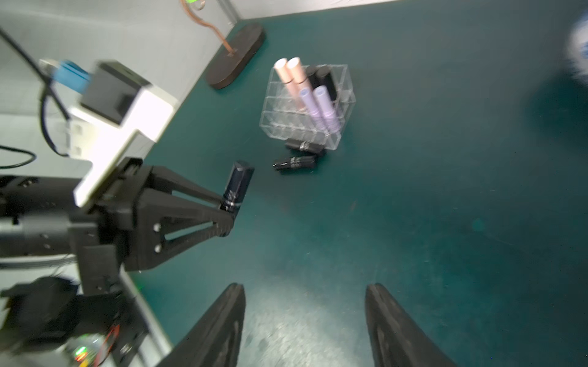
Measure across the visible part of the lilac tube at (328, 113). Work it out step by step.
Actual size ≈ 7.8 cm
Opposite edges: (318, 87), (336, 132)
Size in the image = √((336 − 318)² + (132 − 87)²) = 48 px
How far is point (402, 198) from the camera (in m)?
0.28
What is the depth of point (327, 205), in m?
0.32
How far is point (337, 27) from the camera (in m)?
0.49
